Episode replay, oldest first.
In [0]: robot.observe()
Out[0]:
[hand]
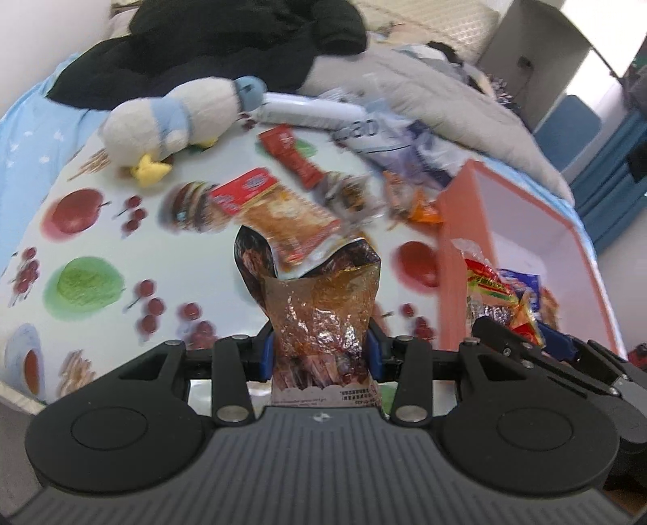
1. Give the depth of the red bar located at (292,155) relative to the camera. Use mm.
452 mm
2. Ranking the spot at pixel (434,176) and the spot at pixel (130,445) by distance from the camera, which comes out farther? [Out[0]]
The spot at pixel (434,176)
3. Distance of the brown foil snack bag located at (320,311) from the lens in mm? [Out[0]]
136 mm
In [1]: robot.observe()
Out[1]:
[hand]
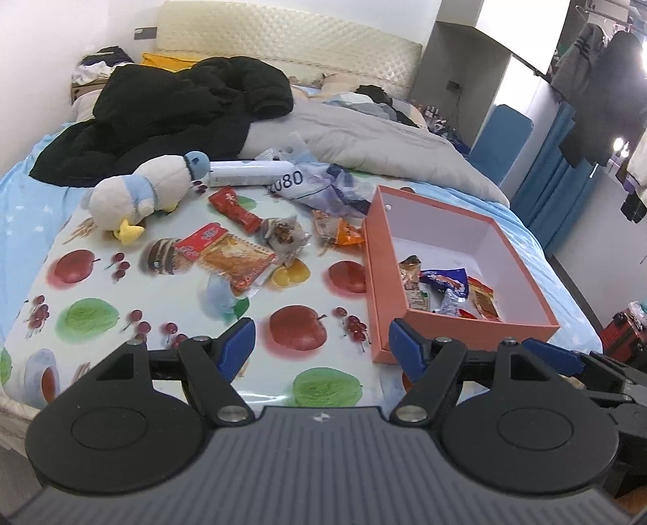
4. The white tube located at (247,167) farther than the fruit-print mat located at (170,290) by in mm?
236 mm
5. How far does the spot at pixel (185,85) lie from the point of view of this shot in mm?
643 mm
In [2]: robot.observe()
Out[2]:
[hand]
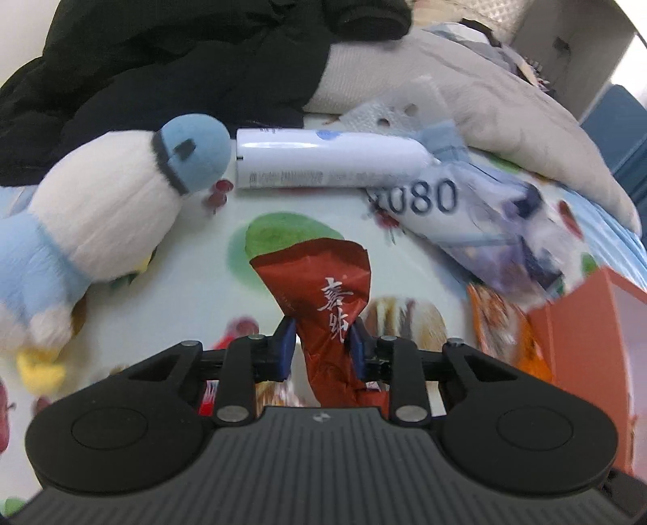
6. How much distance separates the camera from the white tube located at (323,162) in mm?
273 mm
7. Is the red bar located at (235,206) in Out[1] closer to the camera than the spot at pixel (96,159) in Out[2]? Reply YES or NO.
NO
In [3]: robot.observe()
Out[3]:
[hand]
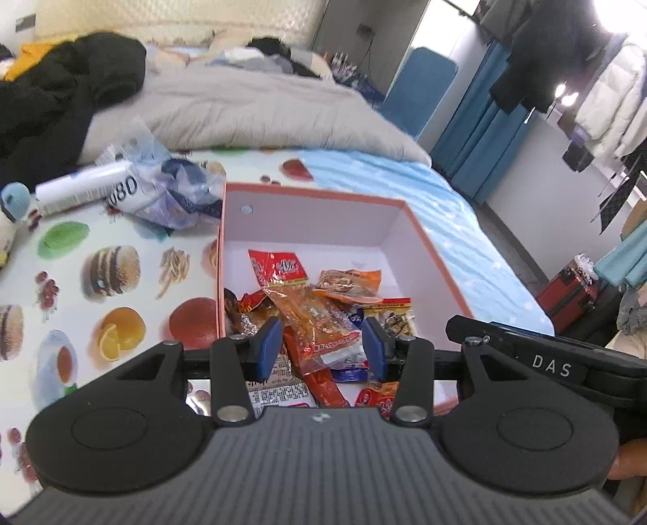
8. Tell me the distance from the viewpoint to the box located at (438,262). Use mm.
425 mm
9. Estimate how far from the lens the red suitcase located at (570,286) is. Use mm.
1169 mm
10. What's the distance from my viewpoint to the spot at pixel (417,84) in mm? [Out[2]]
328 mm
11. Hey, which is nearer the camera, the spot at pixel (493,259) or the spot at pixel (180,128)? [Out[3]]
The spot at pixel (180,128)
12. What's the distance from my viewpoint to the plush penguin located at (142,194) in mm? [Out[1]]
449 mm
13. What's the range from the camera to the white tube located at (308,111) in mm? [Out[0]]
513 mm
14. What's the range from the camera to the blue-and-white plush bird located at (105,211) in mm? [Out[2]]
147 mm
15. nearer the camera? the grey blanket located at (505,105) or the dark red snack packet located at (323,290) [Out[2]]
The dark red snack packet
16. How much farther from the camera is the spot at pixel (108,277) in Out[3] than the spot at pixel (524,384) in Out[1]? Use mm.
298 mm
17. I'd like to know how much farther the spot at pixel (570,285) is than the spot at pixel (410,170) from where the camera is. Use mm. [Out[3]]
318 mm
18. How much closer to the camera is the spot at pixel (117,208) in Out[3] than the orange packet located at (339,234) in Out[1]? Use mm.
153 mm
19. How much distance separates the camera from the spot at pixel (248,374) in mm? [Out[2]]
76 mm
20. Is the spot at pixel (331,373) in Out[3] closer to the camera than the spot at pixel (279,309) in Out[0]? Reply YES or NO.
NO
